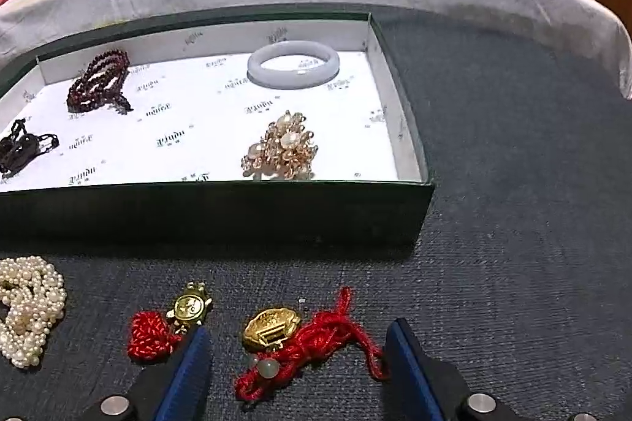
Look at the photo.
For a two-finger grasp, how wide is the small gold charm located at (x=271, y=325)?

~0.8 in

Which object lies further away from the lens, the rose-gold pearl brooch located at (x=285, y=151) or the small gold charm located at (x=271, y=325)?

The rose-gold pearl brooch

